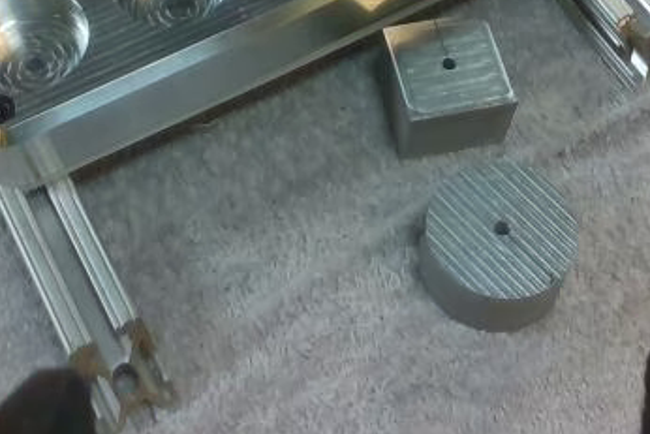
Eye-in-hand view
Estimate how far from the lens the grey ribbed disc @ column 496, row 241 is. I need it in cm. 36.5 cm or so.
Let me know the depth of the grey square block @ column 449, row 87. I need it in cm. Close to 39.4 cm.
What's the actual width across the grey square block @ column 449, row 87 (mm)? The grey square block @ column 449, row 87: about 42 mm.
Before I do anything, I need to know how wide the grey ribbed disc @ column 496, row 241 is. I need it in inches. Approximately 1.9 in.
